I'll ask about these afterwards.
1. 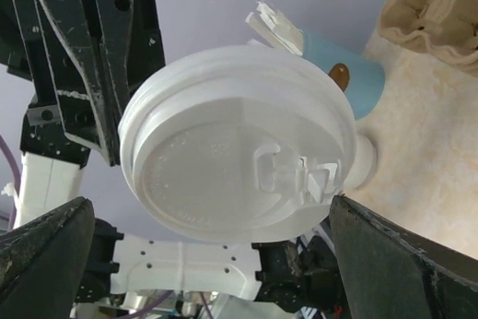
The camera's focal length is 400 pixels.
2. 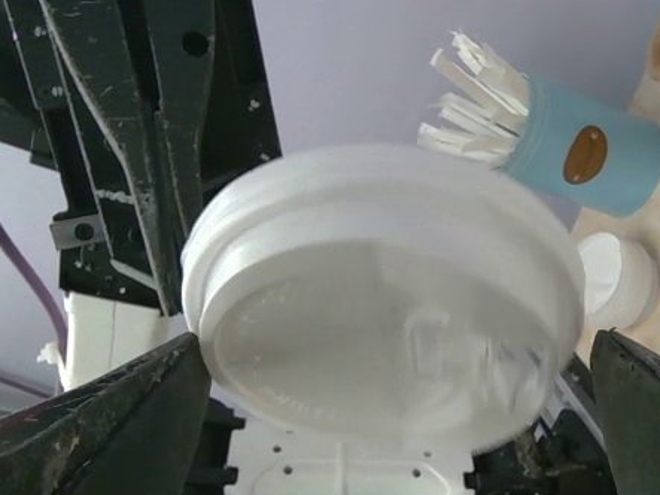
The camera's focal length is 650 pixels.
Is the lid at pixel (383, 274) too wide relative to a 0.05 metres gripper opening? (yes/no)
yes
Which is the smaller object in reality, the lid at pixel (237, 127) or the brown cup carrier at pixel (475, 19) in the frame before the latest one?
the lid
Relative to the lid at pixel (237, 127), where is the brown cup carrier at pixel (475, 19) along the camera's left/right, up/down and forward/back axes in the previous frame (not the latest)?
right by 0.293 metres / up by 0.145 metres / forward by 0.338 metres
